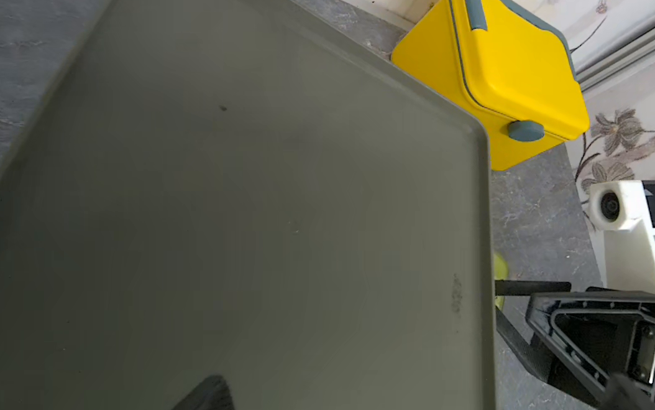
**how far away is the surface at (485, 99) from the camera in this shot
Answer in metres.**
0.404 metres

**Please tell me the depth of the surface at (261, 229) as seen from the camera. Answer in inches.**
6.4 inches

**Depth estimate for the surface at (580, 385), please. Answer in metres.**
0.212 metres

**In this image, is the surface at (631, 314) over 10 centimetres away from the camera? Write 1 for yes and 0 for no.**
1

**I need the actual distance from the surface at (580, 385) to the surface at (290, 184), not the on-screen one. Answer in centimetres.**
18.5 centimetres

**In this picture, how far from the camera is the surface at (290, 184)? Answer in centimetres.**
16.8 centimetres

